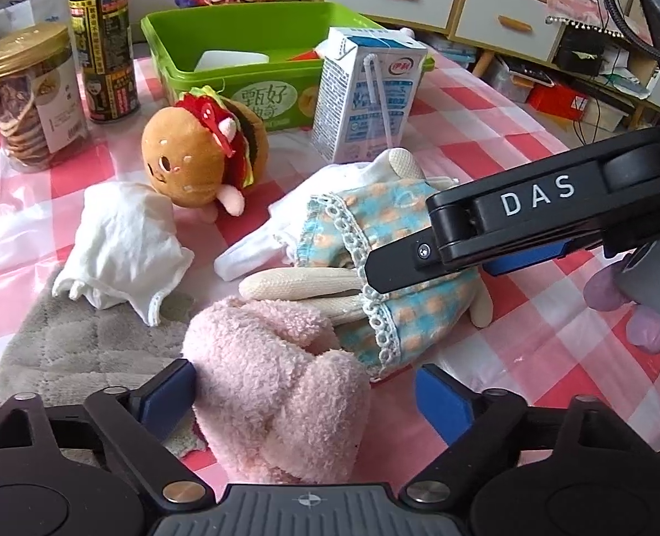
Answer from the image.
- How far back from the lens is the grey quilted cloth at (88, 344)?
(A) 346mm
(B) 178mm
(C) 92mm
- (B) 178mm
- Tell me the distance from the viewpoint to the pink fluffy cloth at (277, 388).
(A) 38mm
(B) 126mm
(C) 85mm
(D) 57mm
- (B) 126mm
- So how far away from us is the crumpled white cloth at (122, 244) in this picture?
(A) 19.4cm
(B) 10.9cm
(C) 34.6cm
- (A) 19.4cm
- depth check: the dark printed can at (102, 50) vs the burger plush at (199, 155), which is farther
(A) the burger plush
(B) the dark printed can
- (B) the dark printed can
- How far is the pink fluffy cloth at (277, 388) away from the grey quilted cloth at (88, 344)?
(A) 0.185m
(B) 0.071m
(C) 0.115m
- (C) 0.115m
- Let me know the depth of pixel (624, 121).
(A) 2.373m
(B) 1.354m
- (B) 1.354m
